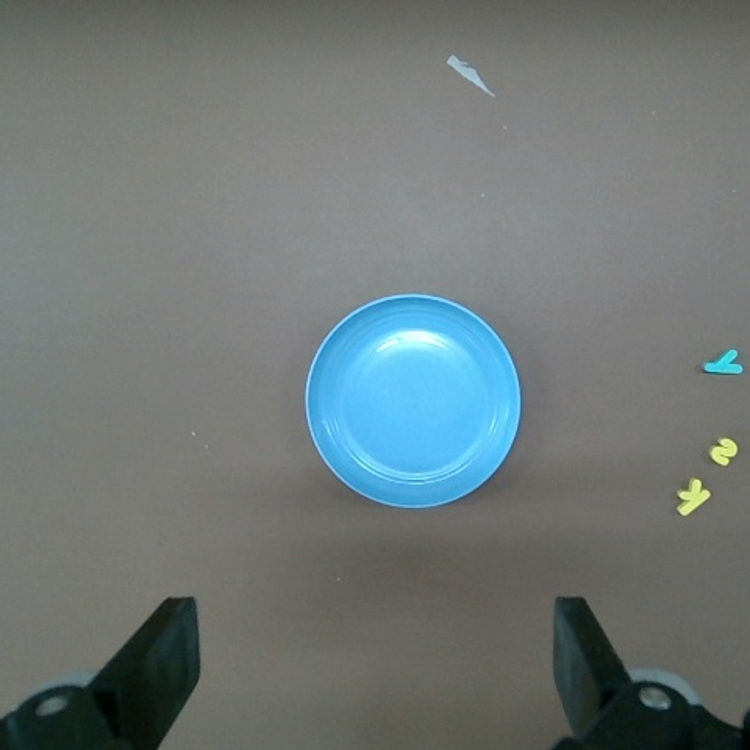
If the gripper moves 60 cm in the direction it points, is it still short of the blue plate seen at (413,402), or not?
no
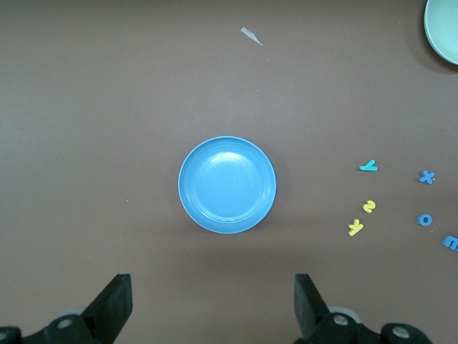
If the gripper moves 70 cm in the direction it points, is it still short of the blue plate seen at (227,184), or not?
no
